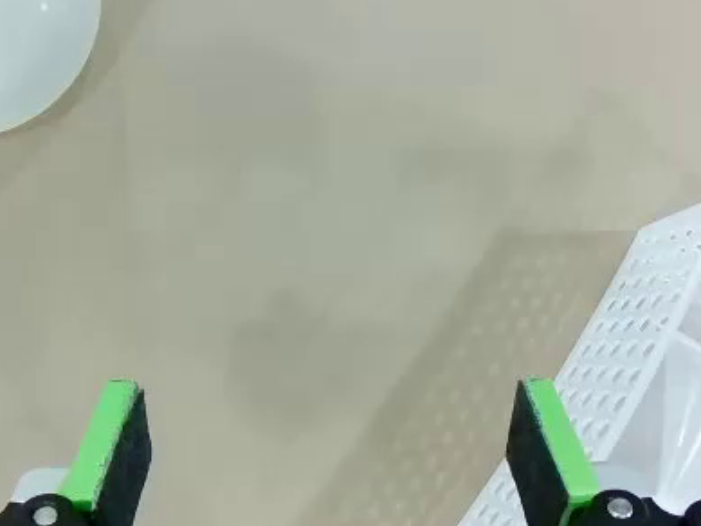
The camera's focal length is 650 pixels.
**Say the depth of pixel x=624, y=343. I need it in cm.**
24.6

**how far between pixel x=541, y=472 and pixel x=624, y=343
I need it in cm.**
15.2

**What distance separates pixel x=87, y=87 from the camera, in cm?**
24.8

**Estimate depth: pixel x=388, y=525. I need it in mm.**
265

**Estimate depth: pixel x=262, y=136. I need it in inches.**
10.4

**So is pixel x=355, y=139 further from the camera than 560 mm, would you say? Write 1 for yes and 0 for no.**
0

